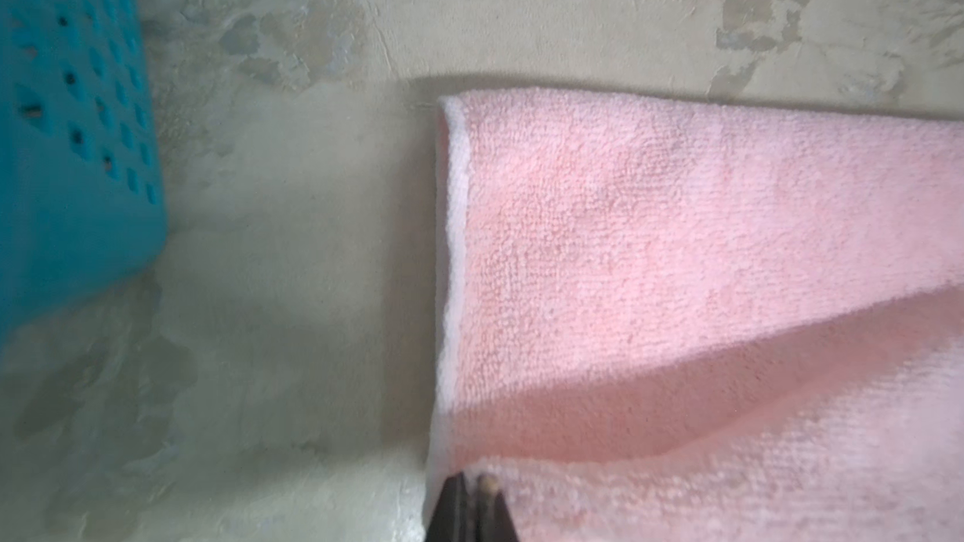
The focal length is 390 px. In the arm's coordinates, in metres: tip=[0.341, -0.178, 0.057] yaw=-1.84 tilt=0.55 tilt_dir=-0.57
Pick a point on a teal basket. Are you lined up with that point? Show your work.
Teal basket: at (55, 127)
Where the gripper would land: (450, 407)
Gap right in the picture ≈ -0.078 m
Gap up in the picture ≈ 0.067 m
Picture right, in the arm's axes = (cos(yaw), sin(yaw)) = (cos(-1.84), sin(-1.84)) = (-0.266, -0.964)
Picture up, in the arm's axes = (-sin(yaw), cos(yaw)) = (0.964, -0.266)
Move = gap right × picture right + gap up × picture up = -0.078 × (-0.266, -0.964) + 0.067 × (0.964, -0.266) = (0.085, 0.057) m
New position = tip + move = (0.341, -0.178) + (0.085, 0.057) = (0.426, -0.121) m
Distance to move = √(0.085² + 0.057²) = 0.102 m
Lined up (within 0.02 m)? 0.102 ≥ 0.02, so no
